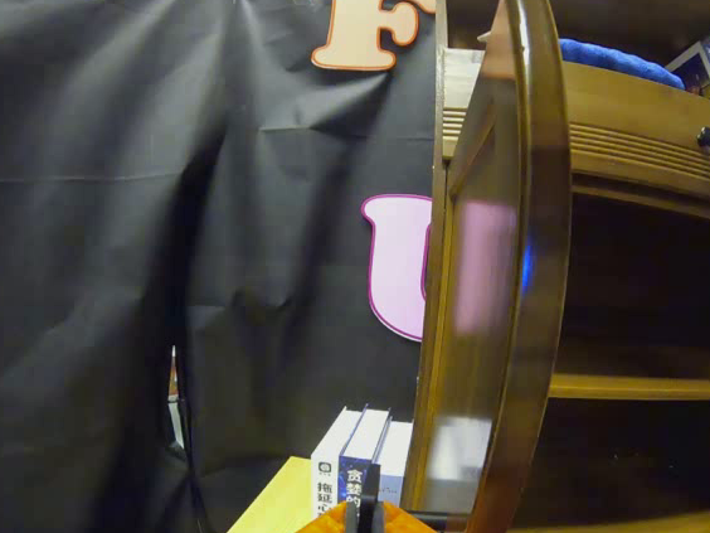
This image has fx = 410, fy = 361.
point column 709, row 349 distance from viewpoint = 46.1 cm.
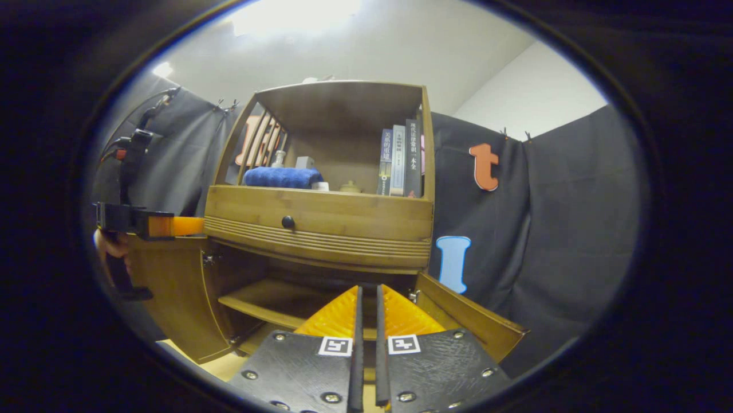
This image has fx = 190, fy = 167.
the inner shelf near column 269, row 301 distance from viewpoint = 45.5 cm.
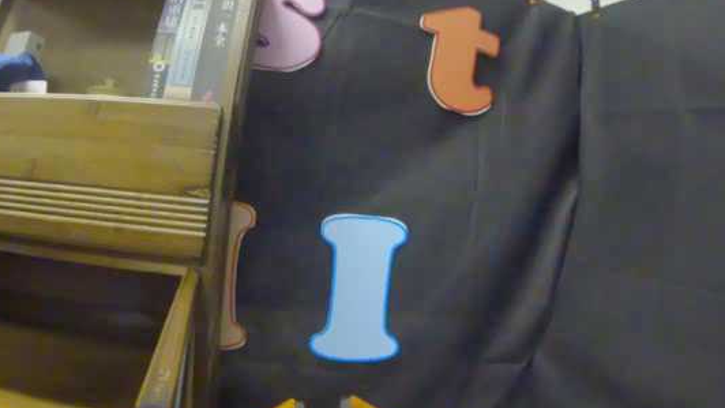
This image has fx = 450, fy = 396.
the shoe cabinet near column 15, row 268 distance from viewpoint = 56.8 cm.
